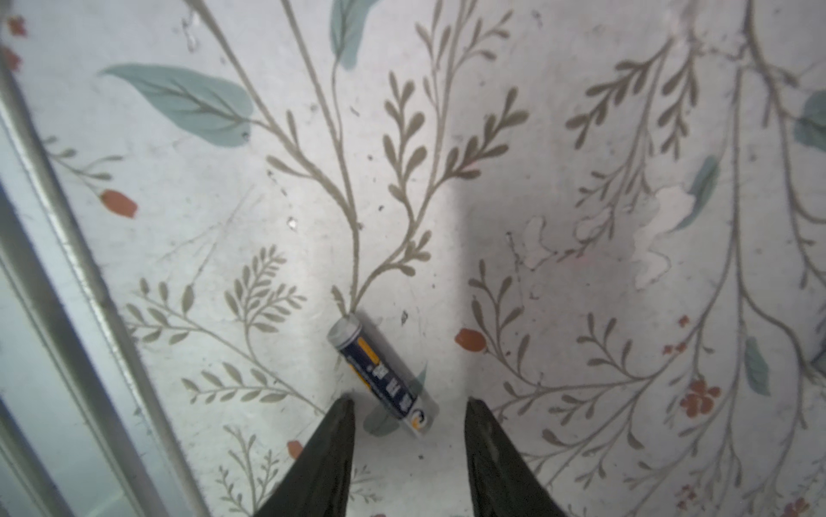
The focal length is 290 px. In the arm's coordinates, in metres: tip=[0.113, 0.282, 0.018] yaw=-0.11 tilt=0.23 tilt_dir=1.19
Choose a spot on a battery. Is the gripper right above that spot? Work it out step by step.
Battery: at (380, 372)
Where the gripper would land: (406, 416)
Gap right in the image ~ -0.008 m
Gap up in the image ~ 0.016 m
Image right, in the arm's axes = (cos(yaw), sin(yaw)) = (cos(-0.11), sin(-0.11)) = (0.994, -0.110)
Image up, in the arm's axes = (-sin(yaw), cos(yaw)) = (0.110, 0.994)
Move = gap right * image right + gap up * image up = -0.008 * (0.994, -0.110) + 0.016 * (0.110, 0.994) = (-0.006, 0.017) m
New position = tip + move = (0.113, 0.282) + (-0.006, 0.017) = (0.107, 0.299) m
Distance to move = sqrt((-0.006)**2 + 0.017**2) = 0.018 m
Lined up (within 0.02 m)? 0.018 < 0.02, so yes
